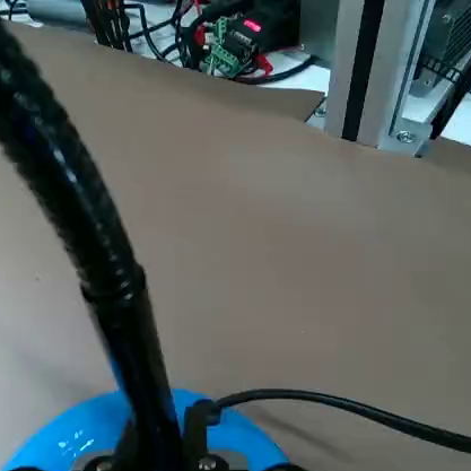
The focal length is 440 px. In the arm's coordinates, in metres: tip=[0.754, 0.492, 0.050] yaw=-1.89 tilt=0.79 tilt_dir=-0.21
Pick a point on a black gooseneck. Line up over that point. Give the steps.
Black gooseneck: at (63, 202)
Spot straight below the gripper: (170, 426)
Gap right in the picture ≈ 0.003 m
Gap up in the picture ≈ -0.007 m, ignoring height (the point only appears above the landing spot because of the viewpoint)
Picture right, in the arm's axes = (cos(yaw), sin(yaw)) = (cos(-1.89), sin(-1.89)) = (-0.314, -0.949)
Picture up, in the arm's axes = (-sin(yaw), cos(yaw)) = (0.949, -0.314)
Move = gap right * picture right + gap up * picture up = 0.003 * (-0.314, -0.949) + (-0.007) * (0.949, -0.314) = (-0.008, -0.001) m
Goal = tip + move = (0.754, 0.492) + (-0.008, -0.001) = (0.746, 0.491) m
Distance to move = sqrt((-0.008)^2 + (-0.001)^2) = 0.008 m
Lined up before moving (within 0.02 m)? 0.008 < 0.02, so yes
